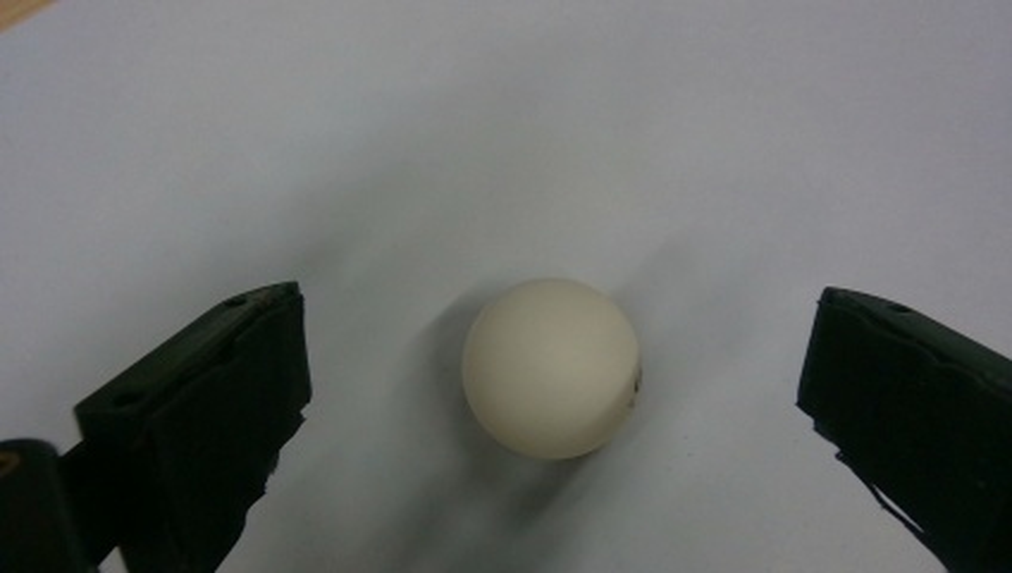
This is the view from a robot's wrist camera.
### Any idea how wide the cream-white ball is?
0.038 metres

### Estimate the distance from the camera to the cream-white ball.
0.101 metres

